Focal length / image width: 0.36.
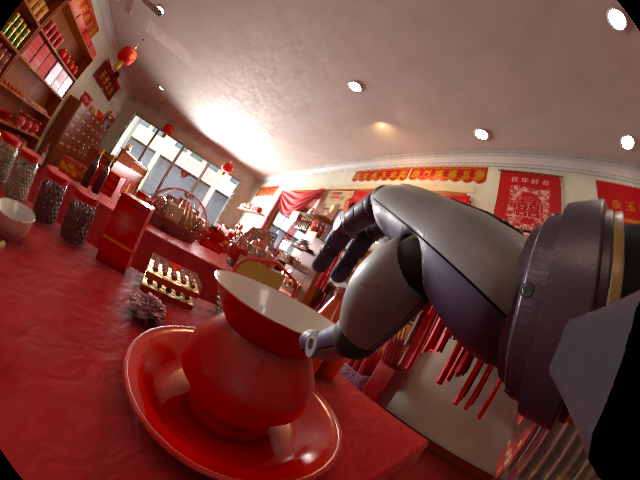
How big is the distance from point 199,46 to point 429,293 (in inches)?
142.51

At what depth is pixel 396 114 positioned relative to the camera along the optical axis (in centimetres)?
208.4

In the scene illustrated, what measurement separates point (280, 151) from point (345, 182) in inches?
68.56

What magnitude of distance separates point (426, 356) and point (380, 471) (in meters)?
1.603

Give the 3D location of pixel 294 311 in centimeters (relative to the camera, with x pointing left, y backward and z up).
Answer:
(4.4, -37.9, -12.2)

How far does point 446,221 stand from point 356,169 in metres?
3.578

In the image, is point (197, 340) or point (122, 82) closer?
point (197, 340)

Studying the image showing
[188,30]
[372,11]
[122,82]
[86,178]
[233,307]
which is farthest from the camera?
[122,82]

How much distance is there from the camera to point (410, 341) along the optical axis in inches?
67.29

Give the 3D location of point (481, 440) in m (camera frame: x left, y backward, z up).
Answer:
(-1.118, -0.868, -1.388)

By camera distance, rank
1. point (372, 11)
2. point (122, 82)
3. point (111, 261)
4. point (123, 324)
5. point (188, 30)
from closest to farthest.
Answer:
1. point (123, 324)
2. point (111, 261)
3. point (372, 11)
4. point (188, 30)
5. point (122, 82)

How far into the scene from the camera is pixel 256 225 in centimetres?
542.5

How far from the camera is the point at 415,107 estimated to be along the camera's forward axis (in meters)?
1.853

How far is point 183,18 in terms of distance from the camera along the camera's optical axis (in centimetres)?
148.4

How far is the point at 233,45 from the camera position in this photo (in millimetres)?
1890

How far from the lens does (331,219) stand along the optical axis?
3153 mm

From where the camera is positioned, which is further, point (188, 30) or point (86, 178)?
point (188, 30)

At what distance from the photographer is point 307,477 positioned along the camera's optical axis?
6.05 inches

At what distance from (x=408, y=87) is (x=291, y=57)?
49.00 inches

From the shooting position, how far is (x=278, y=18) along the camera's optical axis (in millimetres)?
1394

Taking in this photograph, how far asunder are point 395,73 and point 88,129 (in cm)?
572.7

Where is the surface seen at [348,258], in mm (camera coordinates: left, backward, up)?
(-25, -197, -16)

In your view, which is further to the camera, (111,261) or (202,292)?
(202,292)
